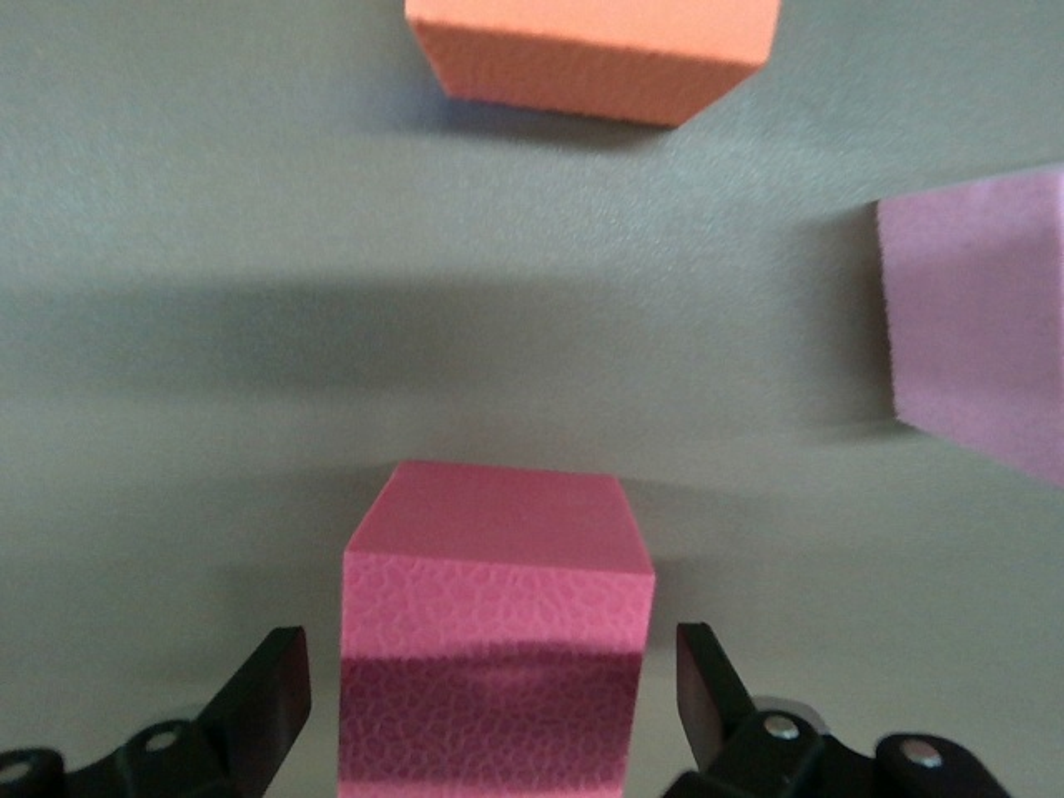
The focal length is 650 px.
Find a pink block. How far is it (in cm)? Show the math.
Pixel: (981, 331)
Endpoints: (970, 183), (970, 448)
Size in pixels = 448 - 183 = 265 px
True size ≈ 5.5 cm
Distance = focal length × true size / size in pixels = 650 × 5.5 / 265 = 13.5 cm
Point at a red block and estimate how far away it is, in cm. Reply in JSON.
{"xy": [496, 567], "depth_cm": 12.1}
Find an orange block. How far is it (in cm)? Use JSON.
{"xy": [591, 52], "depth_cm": 10.5}
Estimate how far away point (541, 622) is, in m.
0.122
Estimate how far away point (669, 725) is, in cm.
19.6
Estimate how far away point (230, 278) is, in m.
0.166
